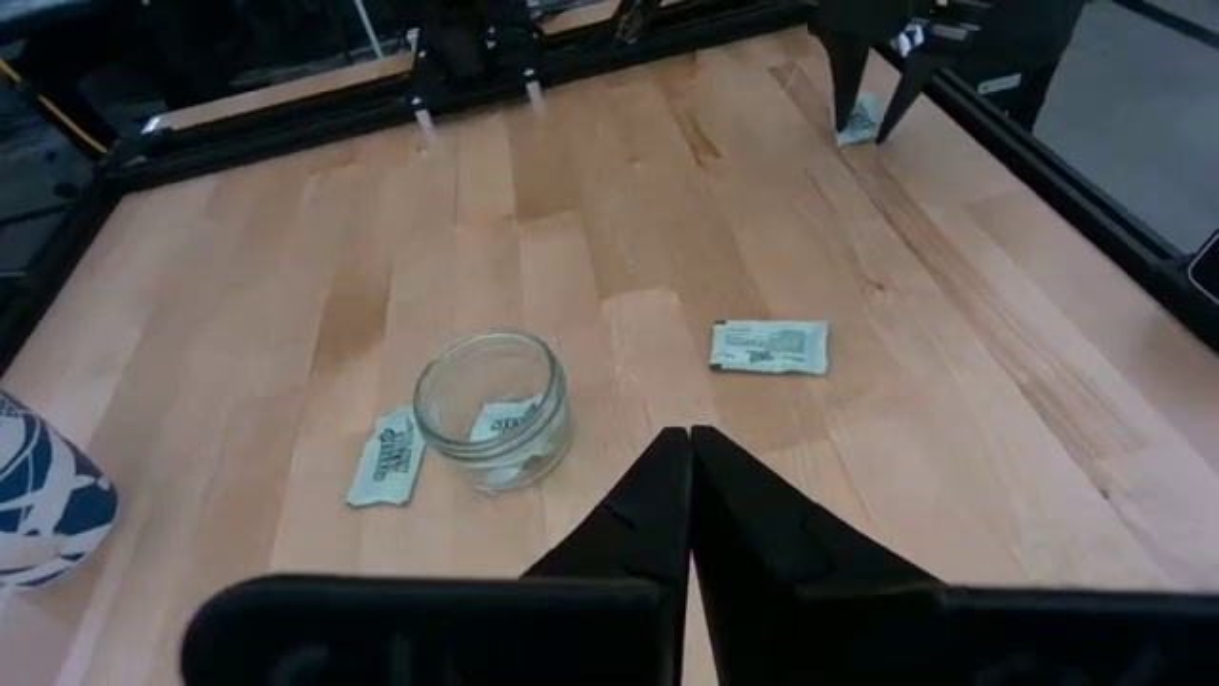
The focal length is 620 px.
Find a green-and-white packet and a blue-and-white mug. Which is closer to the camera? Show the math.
Green-and-white packet: at (755, 345), depth ≈ 33.7 cm
Blue-and-white mug: at (58, 492), depth ≈ 30.1 cm
Comparison: 30.1 < 33.7
Answer: blue-and-white mug
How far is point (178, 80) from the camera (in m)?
1.717
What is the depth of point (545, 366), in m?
0.307
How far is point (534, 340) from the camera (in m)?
0.301
